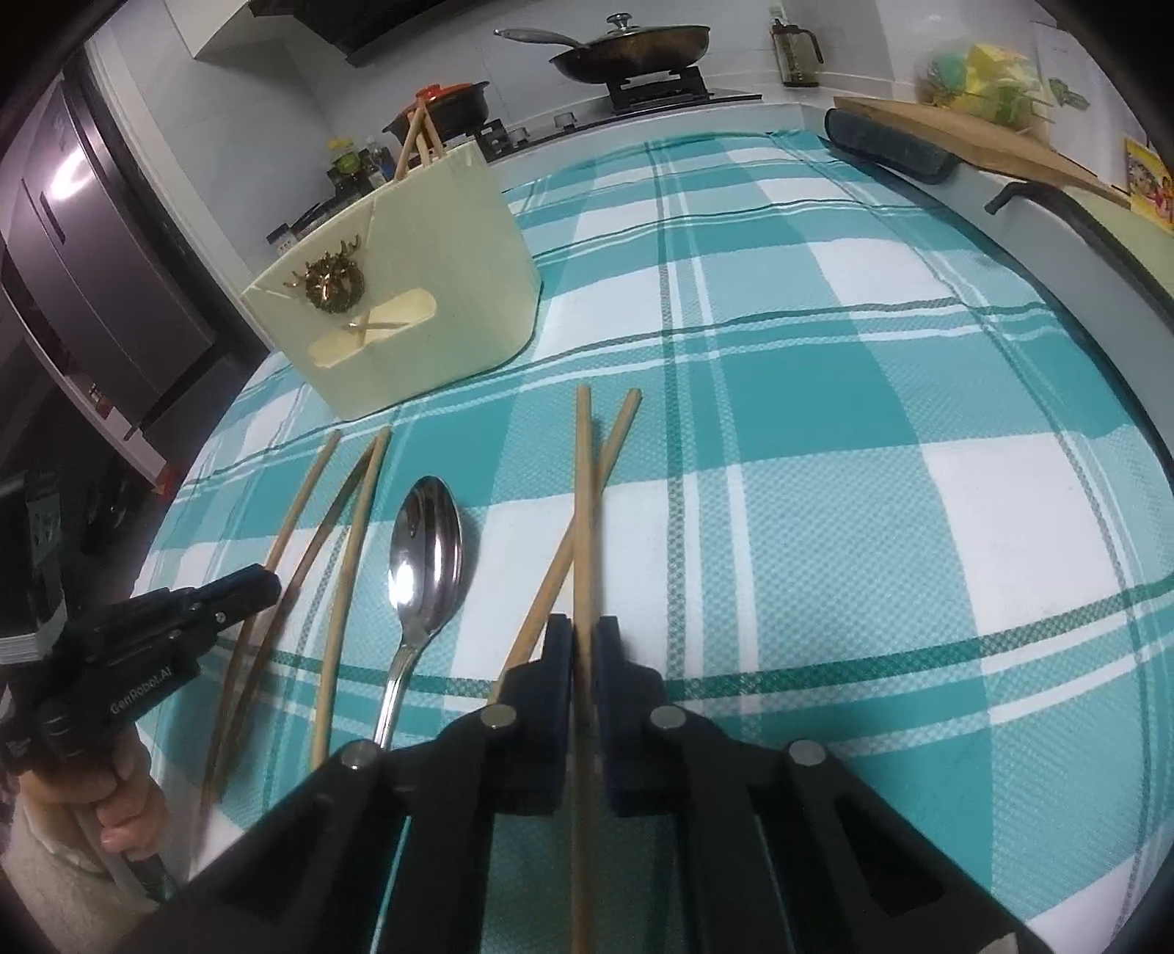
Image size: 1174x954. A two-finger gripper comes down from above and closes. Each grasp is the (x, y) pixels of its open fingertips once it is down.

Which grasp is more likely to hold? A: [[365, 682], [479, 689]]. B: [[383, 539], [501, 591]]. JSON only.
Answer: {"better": "B", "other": "misses"}

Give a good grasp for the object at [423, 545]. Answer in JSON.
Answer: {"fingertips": [[387, 568], [493, 553]]}

